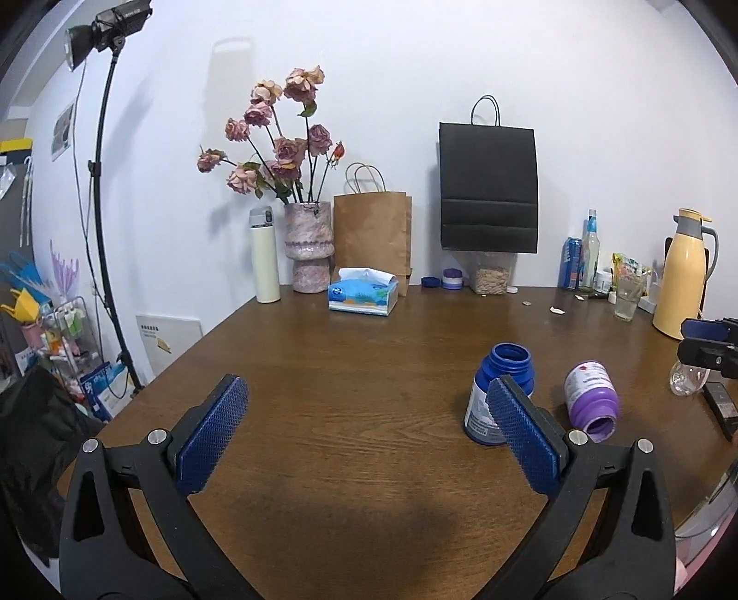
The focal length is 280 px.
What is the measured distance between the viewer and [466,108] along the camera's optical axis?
2.128 ft

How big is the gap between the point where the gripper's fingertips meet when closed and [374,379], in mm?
261

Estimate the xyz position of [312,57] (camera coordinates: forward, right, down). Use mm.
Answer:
(631, -166, -721)

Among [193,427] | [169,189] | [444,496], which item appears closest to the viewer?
[193,427]

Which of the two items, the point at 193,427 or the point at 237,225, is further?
the point at 237,225

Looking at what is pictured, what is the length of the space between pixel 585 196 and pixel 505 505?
0.93 m

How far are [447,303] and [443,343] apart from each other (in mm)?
212

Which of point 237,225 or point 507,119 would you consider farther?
point 237,225

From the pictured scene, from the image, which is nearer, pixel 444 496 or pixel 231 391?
pixel 231 391

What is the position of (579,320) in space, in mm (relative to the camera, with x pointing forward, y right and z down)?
(525, 493, 61)

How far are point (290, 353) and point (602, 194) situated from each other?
3.400 feet

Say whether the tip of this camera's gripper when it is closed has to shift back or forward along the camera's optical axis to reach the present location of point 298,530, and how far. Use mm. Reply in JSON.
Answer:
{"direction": "forward", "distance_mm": 33}

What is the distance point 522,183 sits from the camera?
583 mm

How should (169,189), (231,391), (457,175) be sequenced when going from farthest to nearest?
(169,189)
(457,175)
(231,391)

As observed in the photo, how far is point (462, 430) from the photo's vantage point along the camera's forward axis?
0.900 feet

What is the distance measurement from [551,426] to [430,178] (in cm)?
76.3

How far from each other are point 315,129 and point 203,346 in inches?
19.94

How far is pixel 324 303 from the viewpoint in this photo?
674 millimetres

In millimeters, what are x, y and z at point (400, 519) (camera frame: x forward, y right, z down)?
(176, 27, 182)

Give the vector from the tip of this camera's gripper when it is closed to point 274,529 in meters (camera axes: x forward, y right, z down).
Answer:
(0.031, -0.074, 0.154)

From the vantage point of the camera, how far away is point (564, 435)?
6.3 centimetres

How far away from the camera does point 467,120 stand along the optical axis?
26.04 inches

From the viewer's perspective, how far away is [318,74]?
429 millimetres

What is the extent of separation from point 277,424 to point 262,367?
13.4 cm

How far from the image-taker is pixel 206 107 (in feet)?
2.29

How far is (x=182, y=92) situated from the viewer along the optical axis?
0.68m

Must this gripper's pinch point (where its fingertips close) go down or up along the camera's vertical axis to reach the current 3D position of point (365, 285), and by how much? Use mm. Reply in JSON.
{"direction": "up", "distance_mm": 52}
